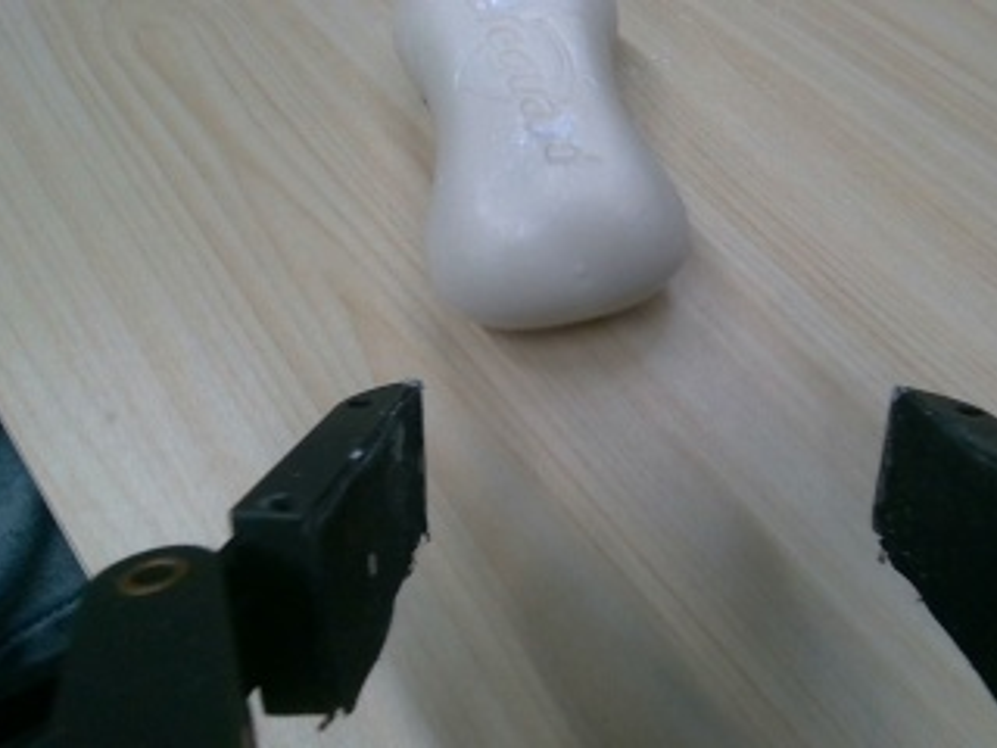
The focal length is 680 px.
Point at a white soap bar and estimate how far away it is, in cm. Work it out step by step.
Position in the image: (556, 229)
Opposite edges: (437, 168), (641, 138)
Span in pixels = sqrt((641 - 437)^2 + (168 - 138)^2) = 206 px
Real span: about 3.9 cm
Distance from the camera = focal length * real span / span in pixels = 680 * 3.9 / 206 = 12.9 cm
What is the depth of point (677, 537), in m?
0.130
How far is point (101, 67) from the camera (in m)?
0.172
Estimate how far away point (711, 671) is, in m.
0.122
